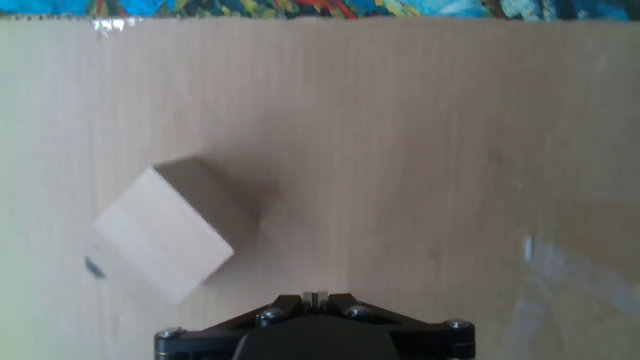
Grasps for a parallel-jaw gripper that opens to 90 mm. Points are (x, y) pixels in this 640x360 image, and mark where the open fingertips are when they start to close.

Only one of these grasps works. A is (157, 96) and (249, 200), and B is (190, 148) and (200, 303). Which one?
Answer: B

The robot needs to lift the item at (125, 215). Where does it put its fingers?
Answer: [[144, 157], [202, 299]]

